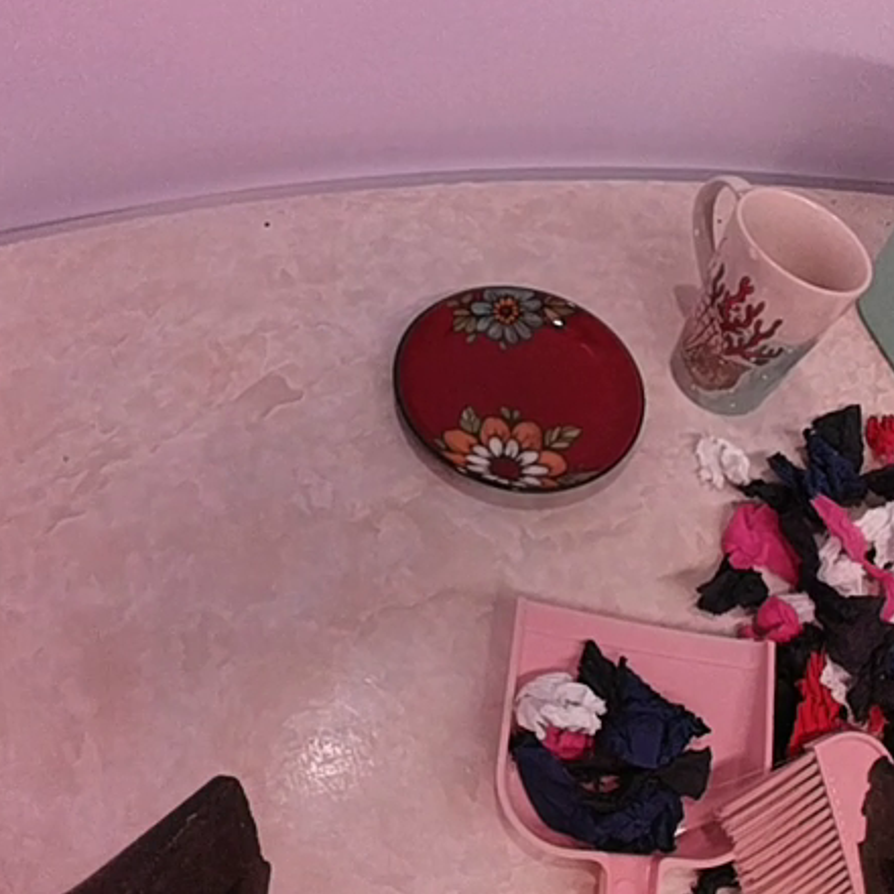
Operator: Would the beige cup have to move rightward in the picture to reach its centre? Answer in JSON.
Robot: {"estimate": "no"}
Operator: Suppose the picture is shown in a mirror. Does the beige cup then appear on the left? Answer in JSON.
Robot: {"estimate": "yes"}
